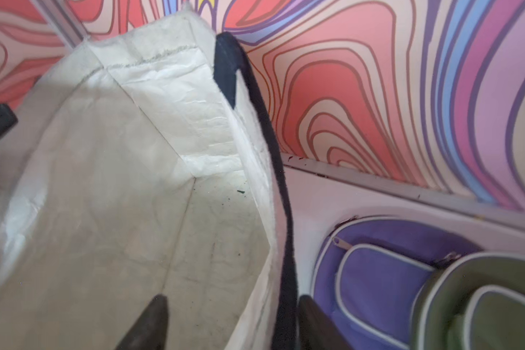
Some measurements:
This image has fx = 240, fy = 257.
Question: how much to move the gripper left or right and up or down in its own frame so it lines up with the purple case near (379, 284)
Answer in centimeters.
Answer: Right by 15.2 centimeters / down by 12.2 centimeters

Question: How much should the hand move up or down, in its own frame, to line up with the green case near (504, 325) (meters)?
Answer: Down by 0.102 meters

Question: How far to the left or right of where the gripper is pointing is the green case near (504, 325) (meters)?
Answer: Right by 0.219 meters

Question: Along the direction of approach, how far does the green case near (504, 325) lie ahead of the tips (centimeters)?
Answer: Approx. 6.2 centimeters

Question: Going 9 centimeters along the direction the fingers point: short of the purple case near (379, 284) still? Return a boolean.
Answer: True

